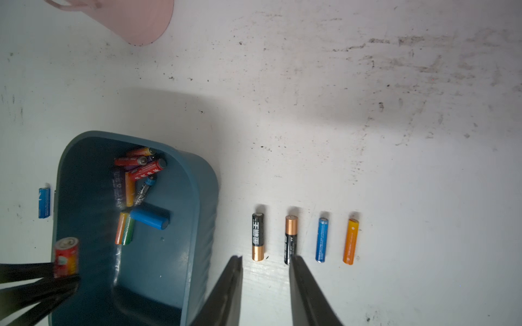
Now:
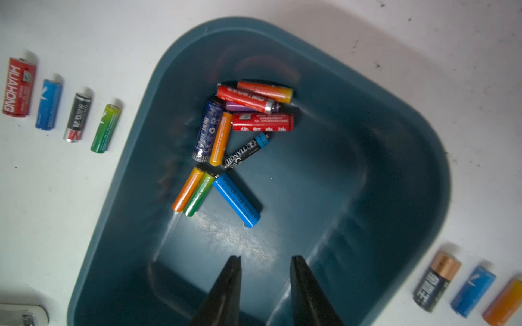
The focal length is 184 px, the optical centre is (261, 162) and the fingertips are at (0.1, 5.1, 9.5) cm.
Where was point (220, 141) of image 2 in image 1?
[127, 190]
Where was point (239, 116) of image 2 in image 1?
[131, 171]
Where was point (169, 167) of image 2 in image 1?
[103, 216]
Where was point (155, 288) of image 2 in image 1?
[118, 305]
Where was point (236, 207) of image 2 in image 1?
[152, 223]
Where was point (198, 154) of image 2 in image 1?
[118, 202]
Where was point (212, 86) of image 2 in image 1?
[110, 161]
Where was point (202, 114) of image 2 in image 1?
[110, 178]
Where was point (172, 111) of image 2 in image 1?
[82, 184]
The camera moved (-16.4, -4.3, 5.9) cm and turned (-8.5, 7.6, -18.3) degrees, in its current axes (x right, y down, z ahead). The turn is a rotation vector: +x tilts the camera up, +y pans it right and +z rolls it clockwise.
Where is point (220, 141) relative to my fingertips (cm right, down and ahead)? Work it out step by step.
In image 1: (127, 190)
Lens distortion: small
Without the rotation = (127, 190) rotated by (8.5, -7.6, 18.3) degrees = (87, 112)
Parallax in x = 87 − 220 = -133 px
Pixels from centre = 87 − 261 = -174 px
Depth = (focal length × move right − pixels from centre × move ahead) / parallax = (184 × (-16.4) − (-174) × 5.9) / (-133) = (-3017.6 − (-1026.6)) / (-133) = -1991 / (-133) = 15.0 cm
Right of the camera = (x − centre x) × depth / focal length = (220 − 261) × 15.0 / 184 = -3.3 cm
Down from the camera = (y − centre y) × depth / focal length = (141 − 162) × 15.0 / 184 = -1.7 cm
From the fingertips = (right, down, depth) − fingertips = (-3.3, -1.7, 15.0) − (0.1, 5.1, 9.5) = (-3.4, -6.8, 5.5) cm
Between the fingers? no
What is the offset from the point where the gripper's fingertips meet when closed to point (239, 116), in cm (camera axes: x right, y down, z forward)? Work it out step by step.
In image 1: (131, 171)
Lens distortion: small
Without the rotation = (131, 171) rotated by (8.5, -7.6, 18.3) degrees = (96, 92)
Parallax in x = 96 − 239 = -143 px
Pixels from centre = 96 − 261 = -165 px
Depth = (focal length × move right − pixels from centre × move ahead) / parallax = (184 × (-16.4) − (-165) × 5.9) / (-143) = (-3017.6 − (-973.5)) / (-143) = -2044.1 / (-143) = 14.3 cm
Right of the camera ≈ -1.7 cm
Down from the camera ≈ -3.4 cm
From the fingertips = (right, down, depth) − fingertips = (-1.7, -3.4, 14.3) − (0.1, 5.1, 9.5) = (-1.8, -8.5, 4.8) cm
Between the fingers? no
